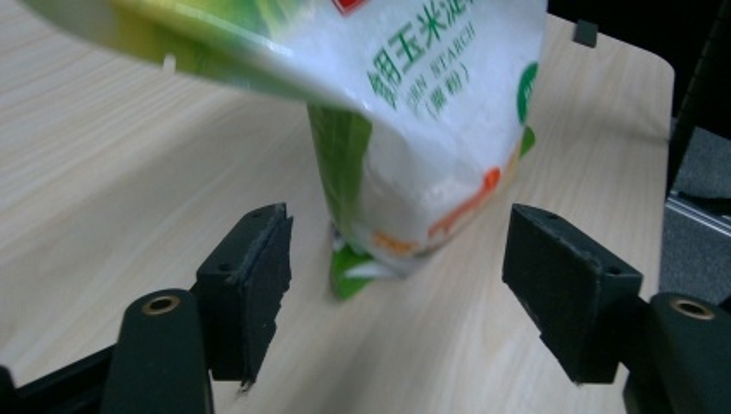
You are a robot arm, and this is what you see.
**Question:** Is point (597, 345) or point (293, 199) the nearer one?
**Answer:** point (597, 345)

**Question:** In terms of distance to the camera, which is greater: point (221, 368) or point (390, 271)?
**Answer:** point (390, 271)

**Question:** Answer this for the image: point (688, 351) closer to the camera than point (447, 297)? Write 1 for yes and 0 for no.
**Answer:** 1

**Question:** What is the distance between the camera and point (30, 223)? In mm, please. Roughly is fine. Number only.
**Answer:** 171

